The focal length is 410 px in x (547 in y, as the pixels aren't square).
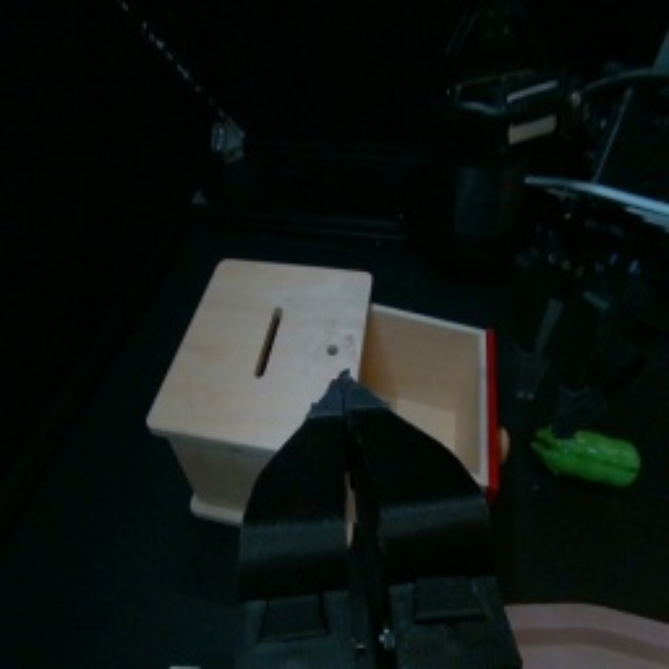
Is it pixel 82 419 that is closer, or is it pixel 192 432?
pixel 192 432

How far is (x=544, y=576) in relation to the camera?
351 mm

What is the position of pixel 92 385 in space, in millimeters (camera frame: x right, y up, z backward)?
(-306, -45, -512)

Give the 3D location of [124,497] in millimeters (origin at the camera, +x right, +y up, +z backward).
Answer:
(-220, -125, -423)

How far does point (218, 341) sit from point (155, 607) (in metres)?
0.186

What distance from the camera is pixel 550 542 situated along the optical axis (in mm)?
367

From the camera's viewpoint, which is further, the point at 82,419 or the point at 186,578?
the point at 82,419

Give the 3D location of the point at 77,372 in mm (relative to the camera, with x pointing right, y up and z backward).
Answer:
(-330, -33, -518)

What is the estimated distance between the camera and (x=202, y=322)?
39.0cm

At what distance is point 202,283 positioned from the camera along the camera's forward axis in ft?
2.001

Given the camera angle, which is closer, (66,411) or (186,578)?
(186,578)

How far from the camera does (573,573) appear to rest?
350 millimetres

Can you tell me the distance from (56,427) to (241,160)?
532mm

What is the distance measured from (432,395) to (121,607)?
0.336 metres

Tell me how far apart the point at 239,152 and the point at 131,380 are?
0.469 metres

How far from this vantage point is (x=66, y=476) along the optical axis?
1.450ft

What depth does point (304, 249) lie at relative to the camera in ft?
2.086

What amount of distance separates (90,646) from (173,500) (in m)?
0.111

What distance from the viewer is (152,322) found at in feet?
1.868

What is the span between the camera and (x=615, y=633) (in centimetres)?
30.4

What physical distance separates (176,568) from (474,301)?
42.3 centimetres
